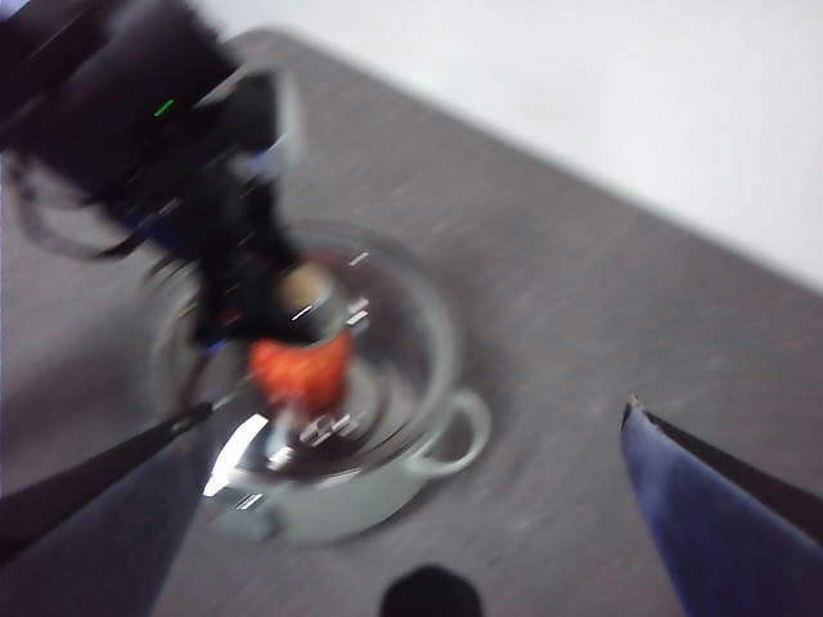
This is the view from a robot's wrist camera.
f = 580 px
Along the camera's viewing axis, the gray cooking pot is 51.5 cm out.
